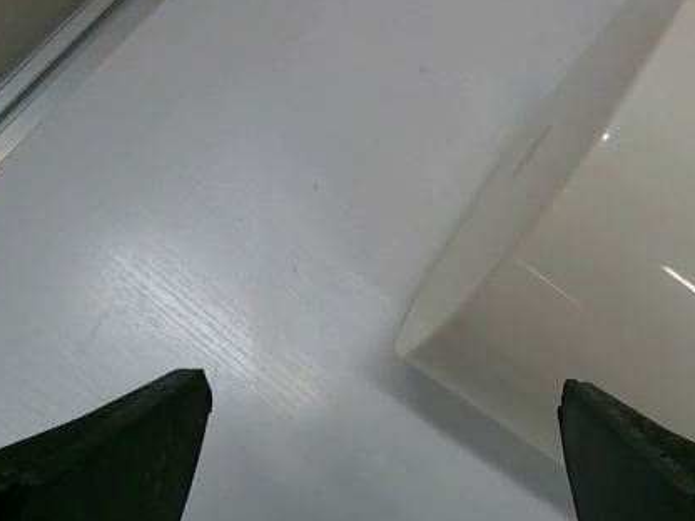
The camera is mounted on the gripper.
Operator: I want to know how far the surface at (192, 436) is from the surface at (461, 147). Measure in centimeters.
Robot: 35.6
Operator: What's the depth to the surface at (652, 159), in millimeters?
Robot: 195
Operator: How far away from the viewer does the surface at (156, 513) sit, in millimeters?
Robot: 119
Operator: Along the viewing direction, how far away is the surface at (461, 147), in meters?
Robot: 0.460
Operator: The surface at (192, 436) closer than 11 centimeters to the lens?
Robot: No.
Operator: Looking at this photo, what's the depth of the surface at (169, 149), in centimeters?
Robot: 43.0
